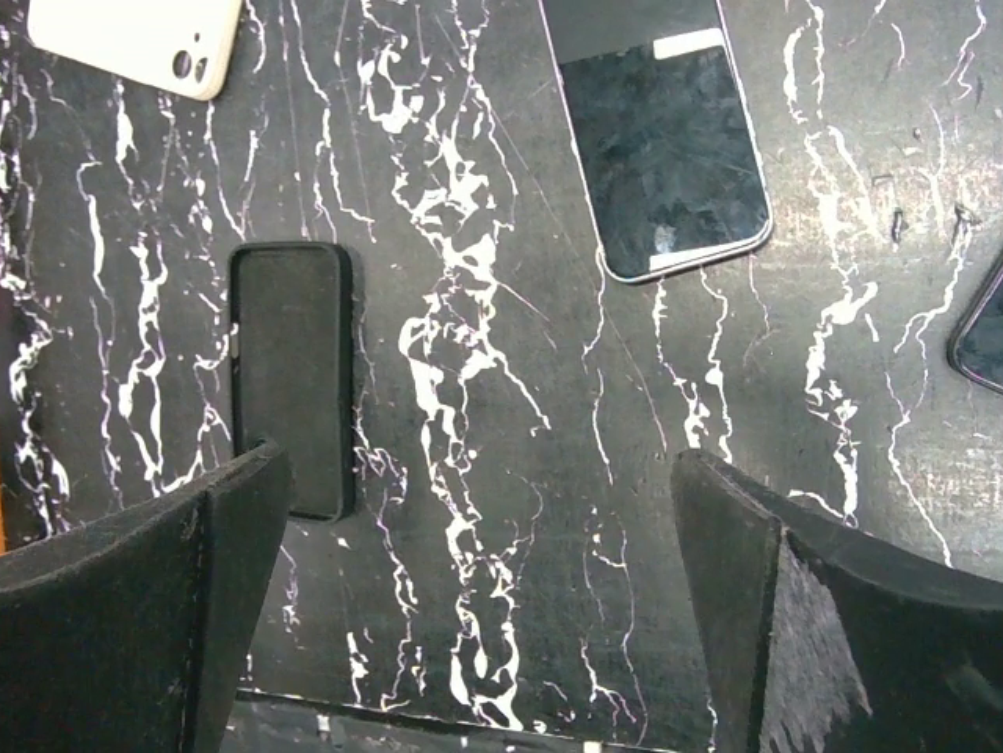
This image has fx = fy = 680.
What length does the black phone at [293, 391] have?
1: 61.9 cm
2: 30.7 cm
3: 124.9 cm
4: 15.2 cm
4
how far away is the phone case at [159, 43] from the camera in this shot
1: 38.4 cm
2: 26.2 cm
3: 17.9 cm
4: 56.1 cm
1
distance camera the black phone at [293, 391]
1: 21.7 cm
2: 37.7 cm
2
